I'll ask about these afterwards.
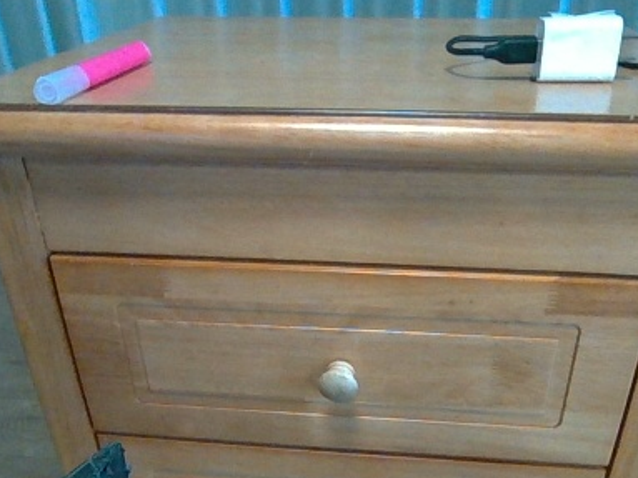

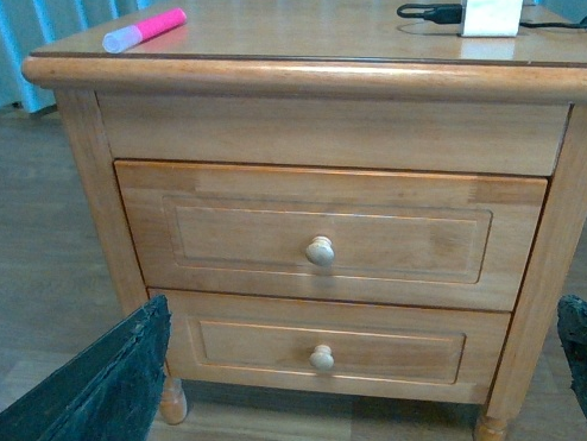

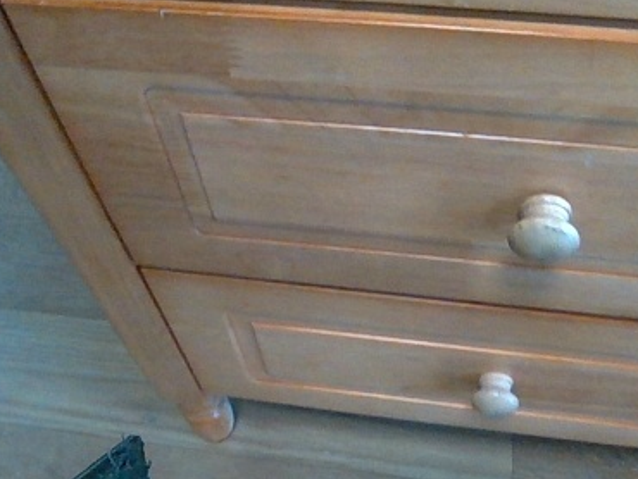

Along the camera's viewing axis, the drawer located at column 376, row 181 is 0.258 metres out.
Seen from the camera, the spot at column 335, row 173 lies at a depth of 0.259 metres.
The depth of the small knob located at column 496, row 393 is 0.348 metres.
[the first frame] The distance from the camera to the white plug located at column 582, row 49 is 0.401 metres.
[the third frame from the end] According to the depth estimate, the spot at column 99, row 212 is 0.400 metres from the camera.
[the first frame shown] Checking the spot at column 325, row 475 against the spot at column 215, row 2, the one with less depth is the spot at column 325, row 475.
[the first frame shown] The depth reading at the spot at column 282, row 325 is 0.416 metres.
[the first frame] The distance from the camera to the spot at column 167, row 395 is 0.454 metres.
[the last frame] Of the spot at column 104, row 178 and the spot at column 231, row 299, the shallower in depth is the spot at column 104, row 178.
